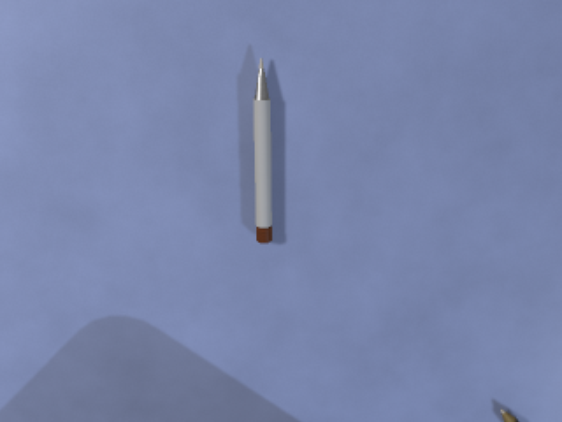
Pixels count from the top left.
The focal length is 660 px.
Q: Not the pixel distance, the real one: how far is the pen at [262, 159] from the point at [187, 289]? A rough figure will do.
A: 9 centimeters
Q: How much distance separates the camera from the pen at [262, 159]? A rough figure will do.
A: 33 centimeters
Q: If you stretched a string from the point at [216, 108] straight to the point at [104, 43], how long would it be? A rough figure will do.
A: 6 centimeters
